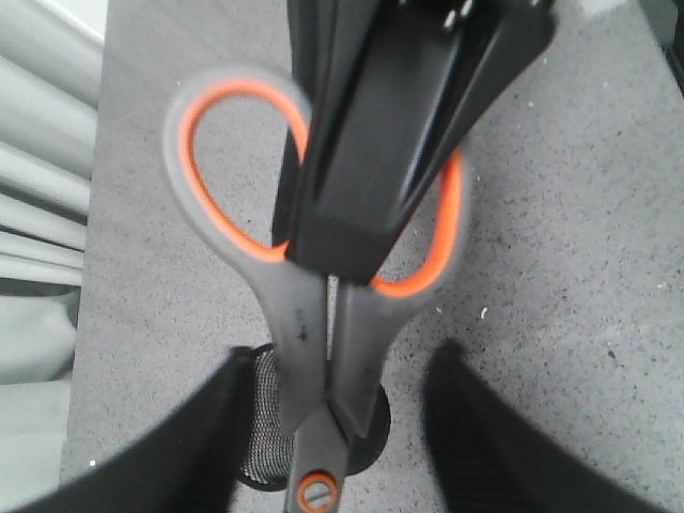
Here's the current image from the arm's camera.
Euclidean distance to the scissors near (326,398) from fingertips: 0.4 inches.
